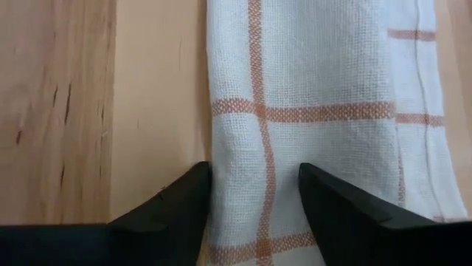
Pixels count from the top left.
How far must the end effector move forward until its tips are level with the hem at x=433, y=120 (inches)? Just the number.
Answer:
1.2
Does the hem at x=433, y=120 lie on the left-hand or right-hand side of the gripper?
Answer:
right
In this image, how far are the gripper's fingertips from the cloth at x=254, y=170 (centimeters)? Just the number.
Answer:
1.1
